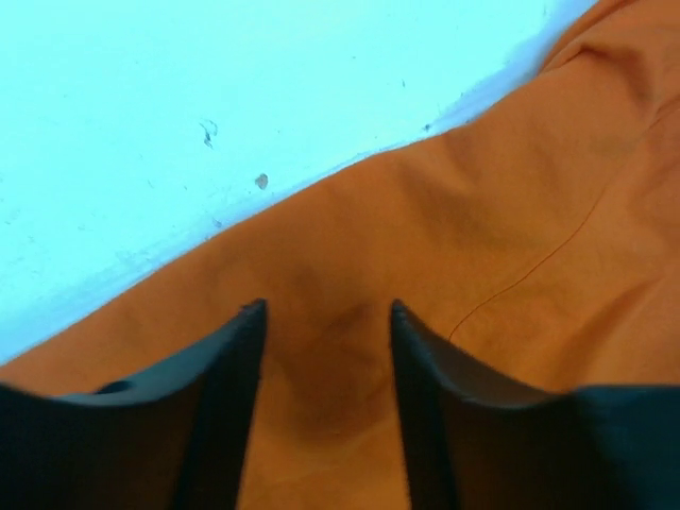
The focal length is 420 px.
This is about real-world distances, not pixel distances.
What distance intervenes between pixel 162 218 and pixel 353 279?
7.8cm

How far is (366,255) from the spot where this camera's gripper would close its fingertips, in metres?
0.033

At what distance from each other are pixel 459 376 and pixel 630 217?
0.426 ft

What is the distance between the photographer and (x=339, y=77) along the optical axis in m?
0.164

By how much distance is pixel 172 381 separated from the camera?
0.253 ft

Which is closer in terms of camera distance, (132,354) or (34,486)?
(34,486)

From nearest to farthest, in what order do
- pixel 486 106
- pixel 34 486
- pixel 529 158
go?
pixel 34 486 < pixel 529 158 < pixel 486 106

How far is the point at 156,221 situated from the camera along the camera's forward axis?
161 mm

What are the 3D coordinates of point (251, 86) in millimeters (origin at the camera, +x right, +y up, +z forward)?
(-37, 67, 161)

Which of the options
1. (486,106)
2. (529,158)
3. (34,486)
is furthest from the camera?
(486,106)

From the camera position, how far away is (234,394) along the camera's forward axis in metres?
0.100

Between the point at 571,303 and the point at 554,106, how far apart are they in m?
0.077

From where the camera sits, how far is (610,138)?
0.150 metres

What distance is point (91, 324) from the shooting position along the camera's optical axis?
0.517 feet

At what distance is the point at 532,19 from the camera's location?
6.72 inches

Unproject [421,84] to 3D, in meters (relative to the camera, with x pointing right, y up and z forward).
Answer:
(0.030, 0.071, 0.168)

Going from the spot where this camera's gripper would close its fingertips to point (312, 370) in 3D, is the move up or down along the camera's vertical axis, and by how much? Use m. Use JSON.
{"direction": "down", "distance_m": 0.020}

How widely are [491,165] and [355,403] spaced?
0.106 meters

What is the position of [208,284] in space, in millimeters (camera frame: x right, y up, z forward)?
(-53, -10, 160)

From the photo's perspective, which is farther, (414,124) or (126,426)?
(414,124)

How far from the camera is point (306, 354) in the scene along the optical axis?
16.5 centimetres

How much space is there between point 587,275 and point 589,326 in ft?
0.070

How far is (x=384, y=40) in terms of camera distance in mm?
165

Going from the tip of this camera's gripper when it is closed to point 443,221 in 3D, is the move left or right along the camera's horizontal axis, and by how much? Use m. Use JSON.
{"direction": "right", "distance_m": 0.045}

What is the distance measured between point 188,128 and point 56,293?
0.269 feet

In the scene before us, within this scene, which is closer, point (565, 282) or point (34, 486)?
point (34, 486)

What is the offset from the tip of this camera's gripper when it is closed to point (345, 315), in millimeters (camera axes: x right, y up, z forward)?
(8, 2, 17)
